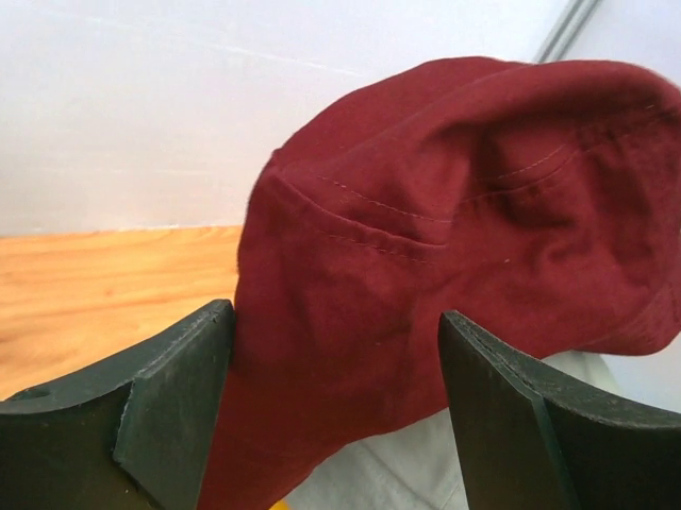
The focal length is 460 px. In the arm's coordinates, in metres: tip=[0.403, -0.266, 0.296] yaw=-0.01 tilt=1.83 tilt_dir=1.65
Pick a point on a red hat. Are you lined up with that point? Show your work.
Red hat: at (441, 142)
Spot straight below the gripper: (335, 316)
Error right in the picture ~ 0.010 m
Error up in the picture ~ 0.013 m
Picture right, in the arm's axes = (cos(yaw), sin(yaw)) = (cos(-0.01), sin(-0.01)) = (1.000, -0.010)
Picture up, in the arm's axes = (-sin(yaw), cos(yaw)) = (0.010, 1.000)
Move = error right * picture right + error up * picture up = 0.010 * (1.000, -0.010) + 0.013 * (0.010, 1.000) = (0.010, 0.013) m
New position = tip + move = (0.403, -0.266) + (0.010, 0.013) = (0.413, -0.253) m
Length of the move = sqrt(0.010**2 + 0.013**2) = 0.016 m
Lined up (within 0.02 m)? 0.016 < 0.02, so yes
